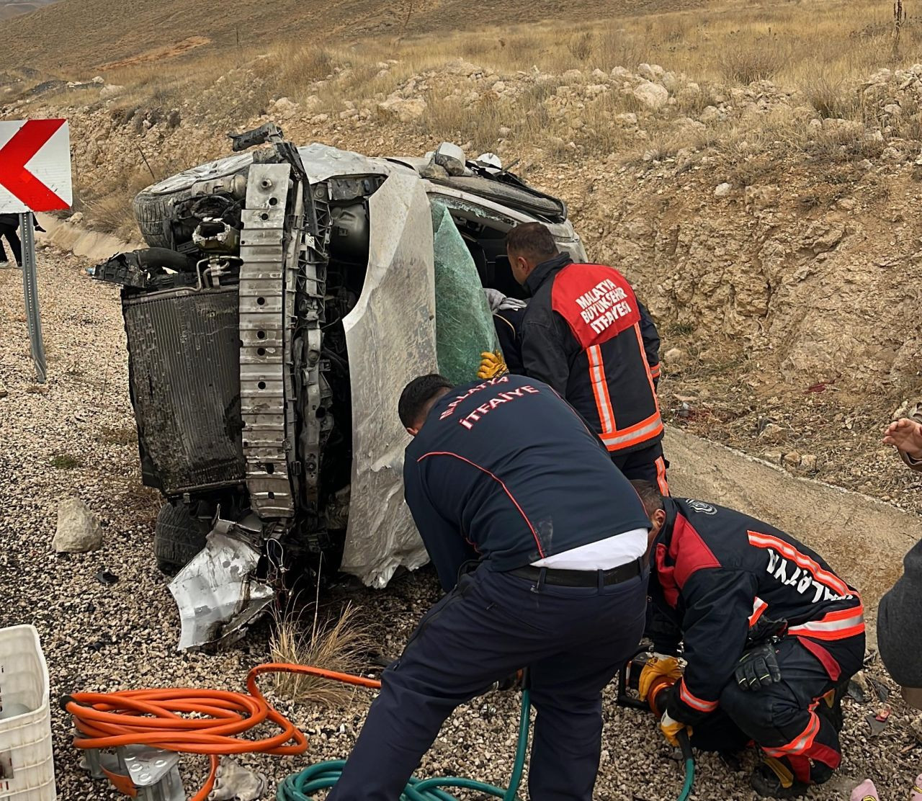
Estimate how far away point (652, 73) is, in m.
12.445
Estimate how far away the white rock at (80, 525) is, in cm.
441.4
